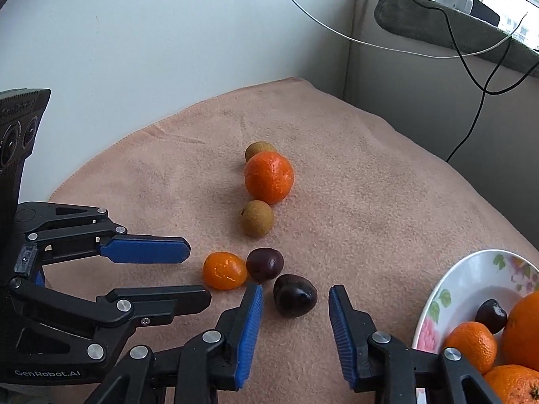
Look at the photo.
Query: Against the dark plum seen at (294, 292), is the cloth seen at (376, 216) positioned right or left in this shot?
Result: right
Query: Considering only the vertical axis of the image, is the cloth seen at (376, 216) down or up from the dark plum?
Result: up
Query: Which side of the image would the cloth seen at (376, 216) move toward on its way to the flowered white plate seen at (497, 275), the left or the right?
Result: right
Query: Does the dark plum have a width below 4 centimetres? Write 1 for yes and 0 for no.
Result: 1
